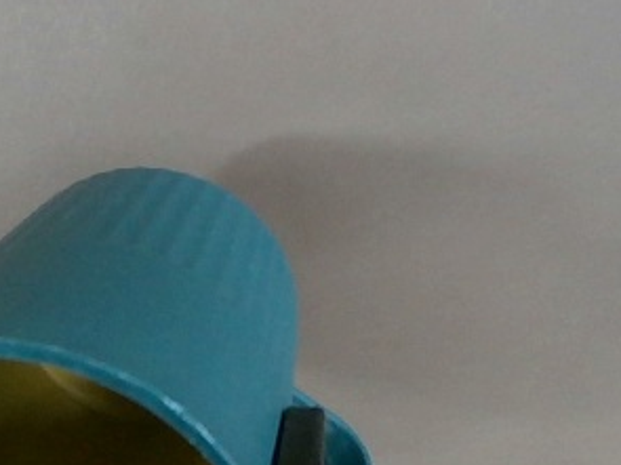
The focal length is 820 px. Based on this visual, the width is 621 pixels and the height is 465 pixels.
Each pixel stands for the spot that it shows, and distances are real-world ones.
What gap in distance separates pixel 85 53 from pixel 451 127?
0.116 m

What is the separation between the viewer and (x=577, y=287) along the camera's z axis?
254 mm

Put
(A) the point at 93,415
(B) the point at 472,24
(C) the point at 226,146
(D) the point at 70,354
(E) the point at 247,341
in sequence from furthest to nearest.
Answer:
(C) the point at 226,146, (B) the point at 472,24, (A) the point at 93,415, (E) the point at 247,341, (D) the point at 70,354

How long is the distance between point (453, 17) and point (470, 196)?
0.180 ft

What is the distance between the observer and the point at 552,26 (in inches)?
9.15

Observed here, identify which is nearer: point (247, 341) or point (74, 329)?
point (74, 329)

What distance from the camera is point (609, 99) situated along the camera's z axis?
0.775 ft

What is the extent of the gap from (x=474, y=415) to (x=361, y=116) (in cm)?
10.5

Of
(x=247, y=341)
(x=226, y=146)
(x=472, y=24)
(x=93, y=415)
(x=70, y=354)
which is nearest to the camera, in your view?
(x=70, y=354)

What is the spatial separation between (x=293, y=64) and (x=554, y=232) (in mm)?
95

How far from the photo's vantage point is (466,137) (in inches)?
9.66

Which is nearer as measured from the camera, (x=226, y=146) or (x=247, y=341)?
(x=247, y=341)

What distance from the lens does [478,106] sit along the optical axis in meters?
0.242

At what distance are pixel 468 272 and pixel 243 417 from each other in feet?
0.449

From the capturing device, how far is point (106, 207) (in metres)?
0.167

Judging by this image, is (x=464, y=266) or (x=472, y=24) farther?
(x=464, y=266)

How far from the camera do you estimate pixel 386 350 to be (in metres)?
0.267

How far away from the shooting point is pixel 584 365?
26.1 centimetres

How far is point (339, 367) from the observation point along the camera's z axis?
271 mm

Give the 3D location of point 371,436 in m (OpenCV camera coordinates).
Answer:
(0.020, 0.067, 0.276)

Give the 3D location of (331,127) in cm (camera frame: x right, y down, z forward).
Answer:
(0.7, -3.3, 25.0)

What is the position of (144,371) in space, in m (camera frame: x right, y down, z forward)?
(-0.025, 0.020, 0.125)

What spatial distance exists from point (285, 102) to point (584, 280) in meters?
0.108
